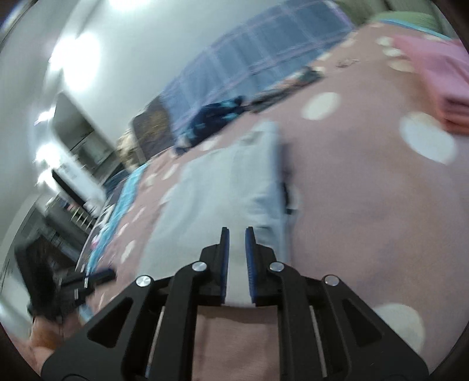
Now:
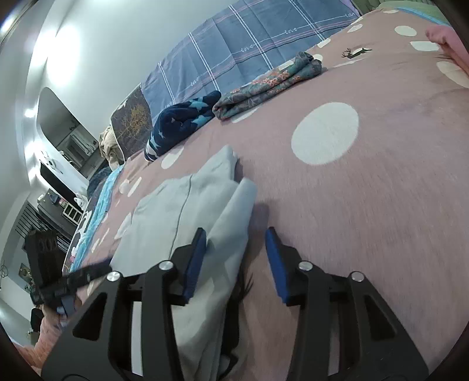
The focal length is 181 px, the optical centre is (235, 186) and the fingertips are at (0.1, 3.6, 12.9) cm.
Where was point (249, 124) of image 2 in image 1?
[275, 112]
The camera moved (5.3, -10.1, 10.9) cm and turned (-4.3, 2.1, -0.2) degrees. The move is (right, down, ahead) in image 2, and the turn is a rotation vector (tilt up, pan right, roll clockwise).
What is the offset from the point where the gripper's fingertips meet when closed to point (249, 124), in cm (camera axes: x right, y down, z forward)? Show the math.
Match in image 1: (275, 112)
Lens distortion: too large to triangulate
Estimated depth ≈ 24.5 cm
Right of the camera ≈ 2.0 cm
Down from the camera ≈ -8.7 cm
Offset = (right, down, depth) − fingertips = (2.0, -8.7, 24.5) − (0.1, 3.6, 12.9) = (1.9, -12.3, 11.6) cm
If I closed now, would that point be between the fingertips? no
